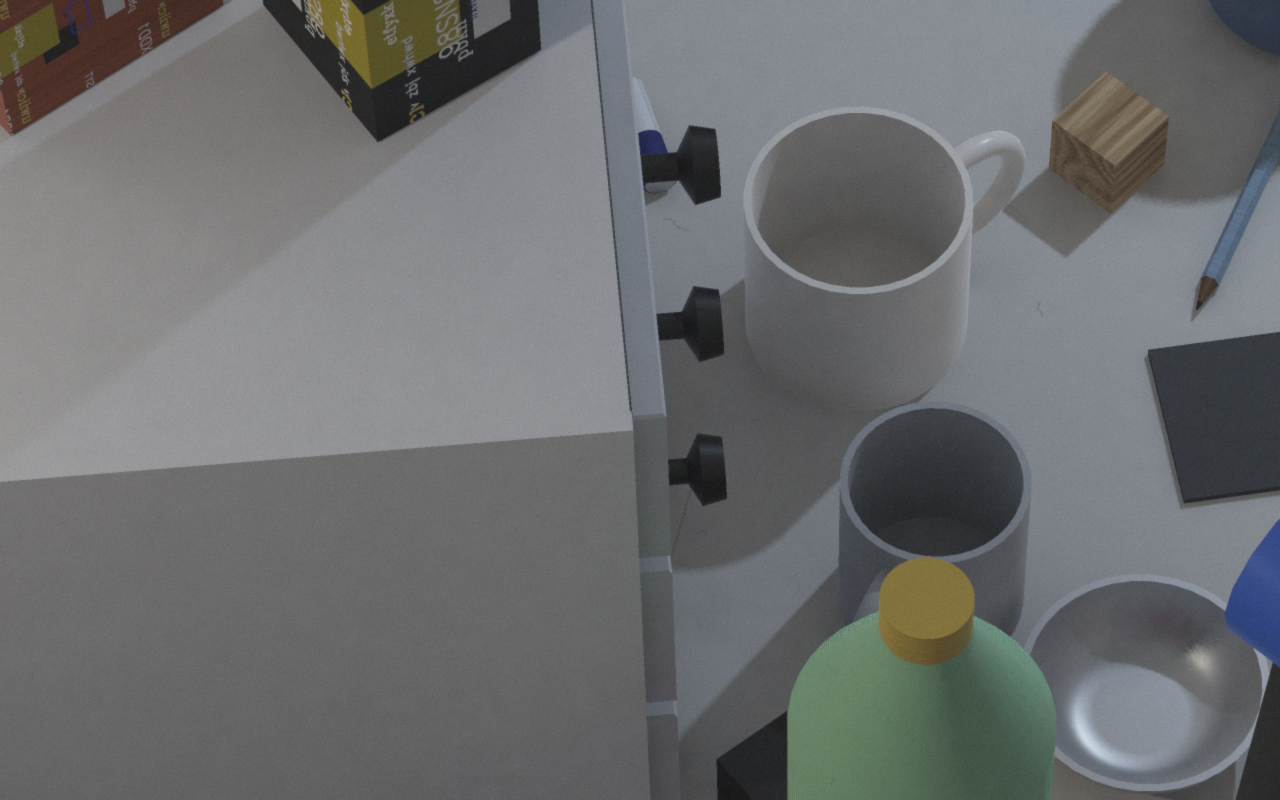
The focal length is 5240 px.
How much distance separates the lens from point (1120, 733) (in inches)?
77.62

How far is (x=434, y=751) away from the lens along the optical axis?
1.86 metres

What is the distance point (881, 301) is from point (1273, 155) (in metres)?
0.21

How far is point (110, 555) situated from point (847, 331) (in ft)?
1.26

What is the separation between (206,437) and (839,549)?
1.169ft

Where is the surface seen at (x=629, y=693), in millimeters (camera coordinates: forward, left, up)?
(1836, 4, -103)

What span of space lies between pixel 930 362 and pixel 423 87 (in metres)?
0.36

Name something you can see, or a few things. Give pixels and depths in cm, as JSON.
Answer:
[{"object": "bowl", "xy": [1147, 683], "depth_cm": 198.3}]

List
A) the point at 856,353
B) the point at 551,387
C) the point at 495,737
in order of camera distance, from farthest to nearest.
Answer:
the point at 856,353
the point at 495,737
the point at 551,387

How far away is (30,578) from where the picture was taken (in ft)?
5.71

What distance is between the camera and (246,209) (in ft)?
5.73

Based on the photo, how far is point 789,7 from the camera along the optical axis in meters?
2.17

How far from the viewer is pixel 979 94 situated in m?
2.14

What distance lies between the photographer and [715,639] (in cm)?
200.3

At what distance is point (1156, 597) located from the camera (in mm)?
1985

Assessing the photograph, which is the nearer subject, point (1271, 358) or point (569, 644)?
point (569, 644)

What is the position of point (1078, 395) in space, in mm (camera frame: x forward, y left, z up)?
(2060, -172, 2)

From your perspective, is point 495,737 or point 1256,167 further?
point 1256,167
